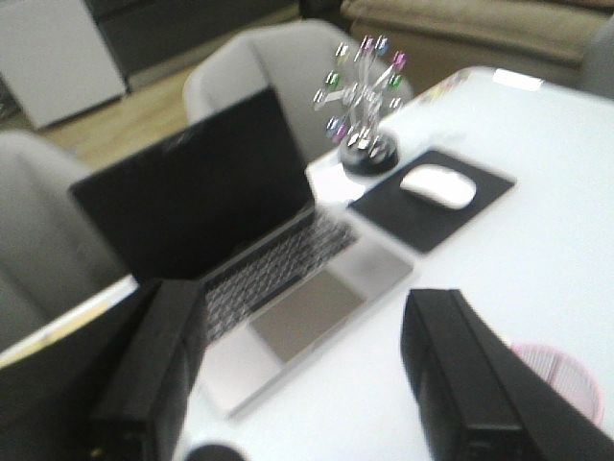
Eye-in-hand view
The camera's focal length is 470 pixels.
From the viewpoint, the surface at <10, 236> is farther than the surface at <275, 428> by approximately 13.2 inches.
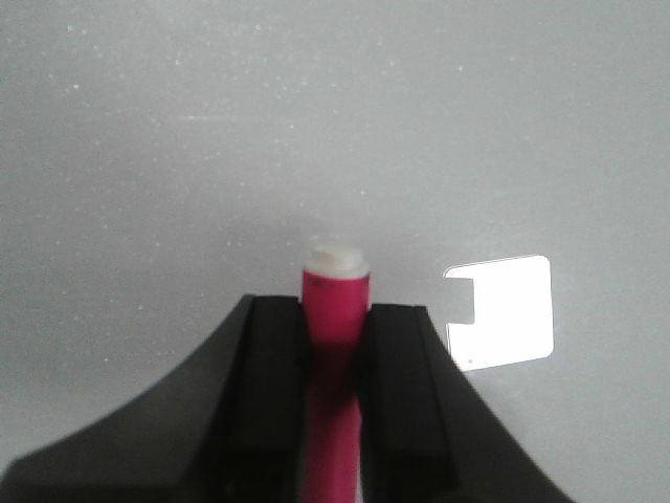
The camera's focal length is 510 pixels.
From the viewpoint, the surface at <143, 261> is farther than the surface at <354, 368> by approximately 1.9 inches.
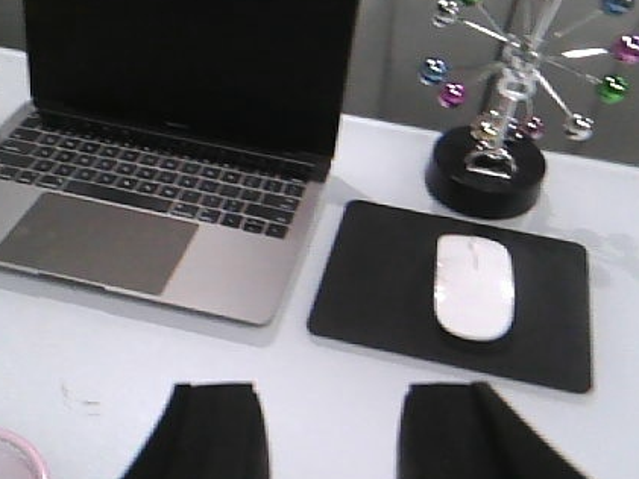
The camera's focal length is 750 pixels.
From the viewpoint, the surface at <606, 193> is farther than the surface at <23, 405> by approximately 8.4 inches.
